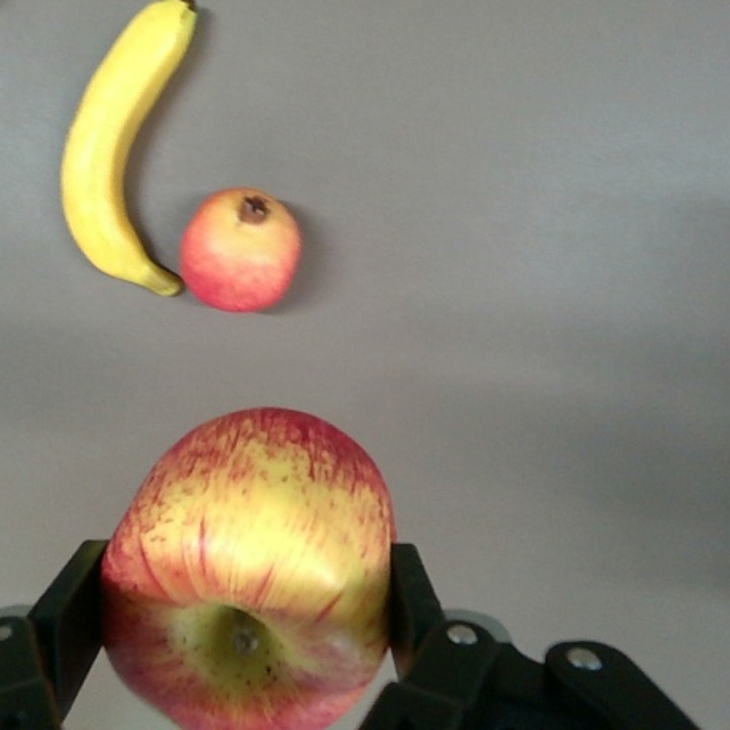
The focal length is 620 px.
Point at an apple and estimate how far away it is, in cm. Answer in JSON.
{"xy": [247, 559], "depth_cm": 12.4}
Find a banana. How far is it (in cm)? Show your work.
Pixel: (142, 61)
Edge pixels: (119, 276), (132, 19)
Size in the image = sqrt((132 - 119)^2 + (276 - 19)^2) = 257 px
Real size: about 16.2 cm
Depth = focal length * real size / size in the image = 620 * 16.2 / 257 = 39.1 cm
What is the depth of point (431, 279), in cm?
43.3
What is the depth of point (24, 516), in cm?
48.8
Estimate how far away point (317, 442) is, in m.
0.151
